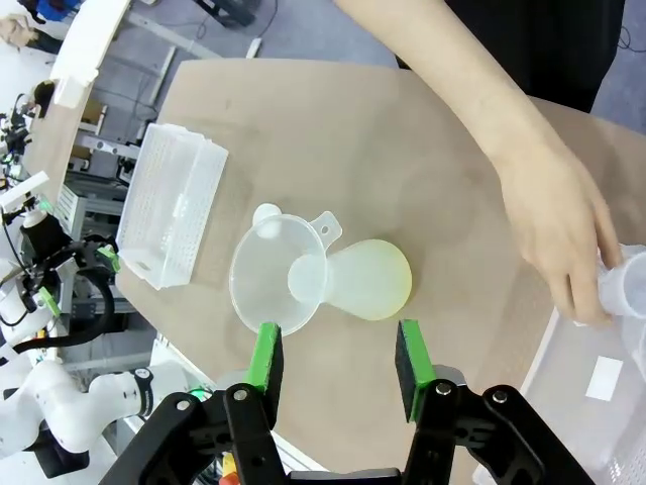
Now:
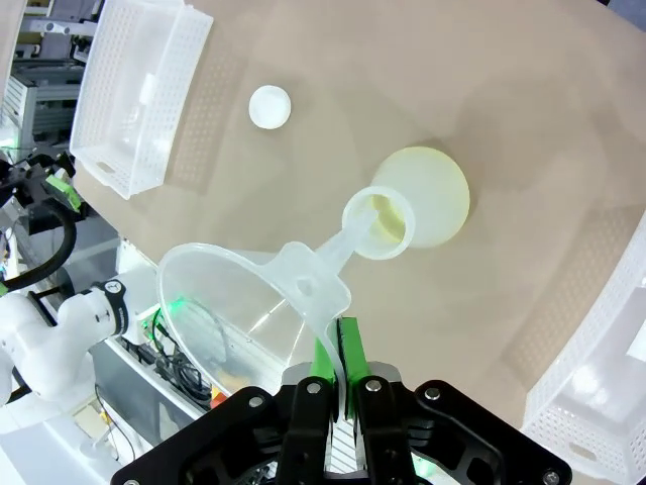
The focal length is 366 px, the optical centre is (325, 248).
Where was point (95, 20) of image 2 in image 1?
[139, 145]
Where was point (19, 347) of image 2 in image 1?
[51, 401]
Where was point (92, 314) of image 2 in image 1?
[121, 391]
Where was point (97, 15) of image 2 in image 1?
[140, 140]
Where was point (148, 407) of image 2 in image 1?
out of view
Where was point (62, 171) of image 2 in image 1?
[109, 246]
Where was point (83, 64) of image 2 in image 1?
[127, 184]
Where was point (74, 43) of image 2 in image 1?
[120, 164]
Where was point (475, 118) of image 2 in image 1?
[415, 213]
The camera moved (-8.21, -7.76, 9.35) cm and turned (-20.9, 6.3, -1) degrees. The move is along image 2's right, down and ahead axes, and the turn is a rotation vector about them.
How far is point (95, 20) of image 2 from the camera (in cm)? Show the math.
Match in image 1: (139, 145)
Lens distortion: too large to triangulate
Estimated depth ≈ 172.7 cm
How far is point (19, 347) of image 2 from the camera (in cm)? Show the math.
Match in image 1: (51, 401)
Lens distortion: too large to triangulate
Estimated depth ≈ 46.7 cm
